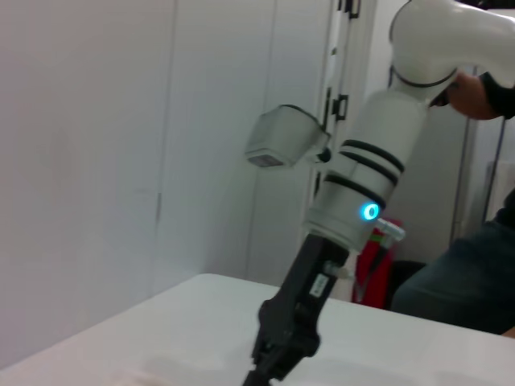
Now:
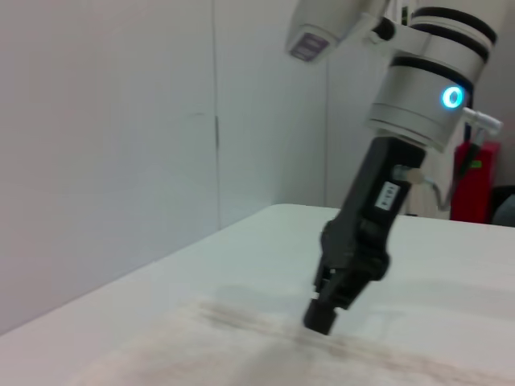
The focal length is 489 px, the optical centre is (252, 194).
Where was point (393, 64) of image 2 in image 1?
[327, 179]
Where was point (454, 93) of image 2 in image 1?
[372, 209]
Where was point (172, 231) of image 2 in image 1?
[105, 299]
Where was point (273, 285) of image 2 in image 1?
[203, 358]
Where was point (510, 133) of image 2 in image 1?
[410, 214]
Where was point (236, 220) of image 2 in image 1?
[165, 289]
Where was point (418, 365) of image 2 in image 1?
out of view
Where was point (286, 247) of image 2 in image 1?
[214, 318]
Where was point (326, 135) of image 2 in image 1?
[252, 209]
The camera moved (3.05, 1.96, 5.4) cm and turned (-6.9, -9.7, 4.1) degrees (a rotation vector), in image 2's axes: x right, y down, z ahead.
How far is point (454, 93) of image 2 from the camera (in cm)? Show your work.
In image 1: (372, 209)
Lens distortion: small
Without the rotation = (372, 209) rotated by (6.9, 9.7, -4.1) degrees = (464, 137)
Disparity in y = 137 − 93 = 44 px
Pixels from centre = 137 − 194 = -57 px
Depth = (focal length × move down − pixels from centre × move ahead) ÷ disparity = (489 × 1.96 − (-57) × 5.4) ÷ 44 = (958.44 − (-307.8)) ÷ 44 = 1266.24 ÷ 44 = 28.8 cm
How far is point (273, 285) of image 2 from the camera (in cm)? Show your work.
In image 1: (203, 358)
Lens distortion: small
Without the rotation = (203, 358) rotated by (6.9, 9.7, -4.1) degrees = (296, 295)
Disparity in x = 296 − 273 = 23 px
Pixels from centre = 296 − 252 = 44 px
Depth = (focal length × move right − pixels from centre × move ahead) ÷ disparity = (489 × 3.05 − 44 × 5.4) ÷ 23 = (1491.45 − 237.6) ÷ 23 = 1253.85 ÷ 23 = 54.5 cm
